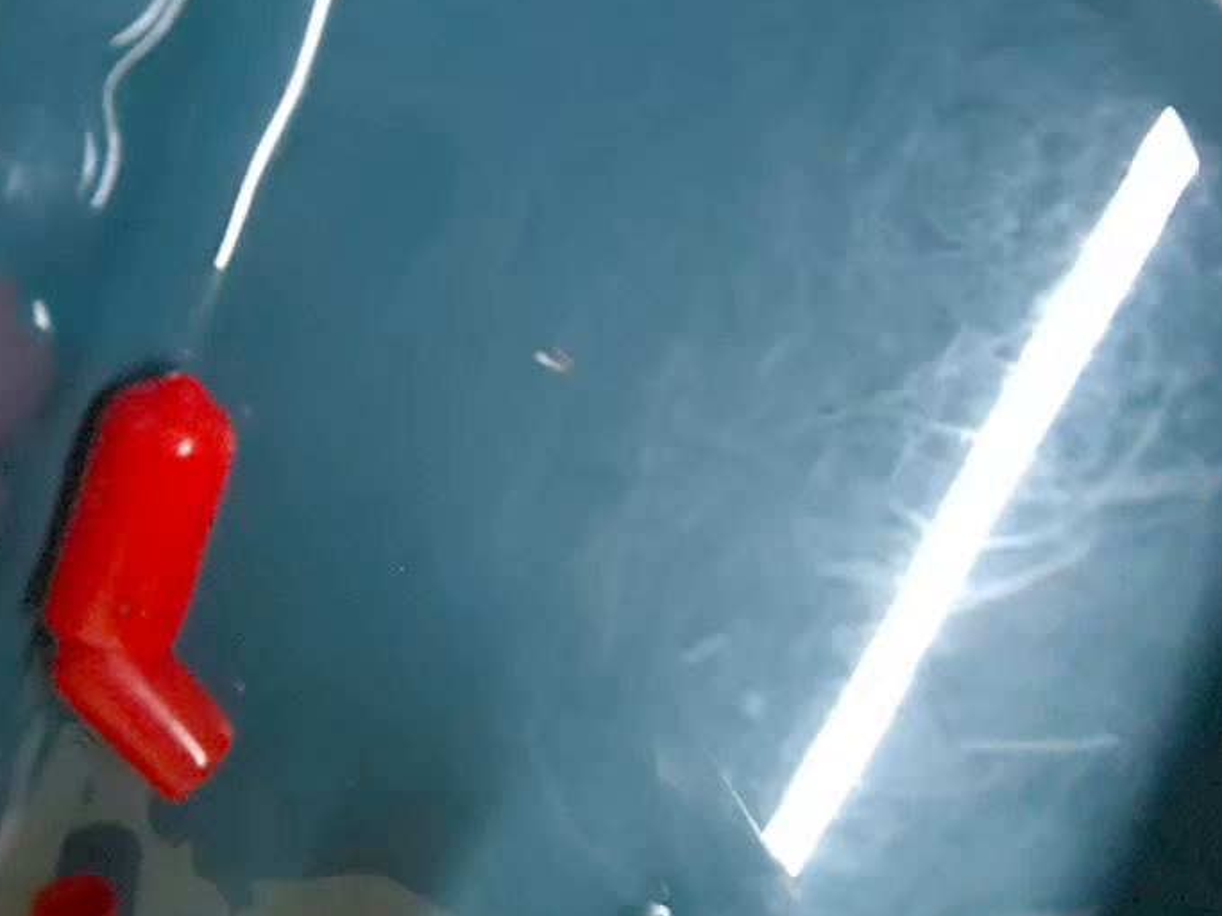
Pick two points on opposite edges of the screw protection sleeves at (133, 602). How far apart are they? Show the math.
True span ≈ 3.5 cm
Edge pixels: (131, 767), (138, 375)
Apparent span = √((138 − 131)² + (767 − 375)²) = 392 px
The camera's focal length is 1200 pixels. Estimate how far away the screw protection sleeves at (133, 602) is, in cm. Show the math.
Depth = focal length × true span / apparent span = 1200 × 3.5 / 392 = 10.7 cm
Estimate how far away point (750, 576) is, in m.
0.118
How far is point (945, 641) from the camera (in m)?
0.120
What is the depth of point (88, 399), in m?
0.112
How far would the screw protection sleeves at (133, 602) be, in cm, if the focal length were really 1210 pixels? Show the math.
Depth = focal length × true span / apparent span = 1210 × 3.5 / 392 = 10.8 cm
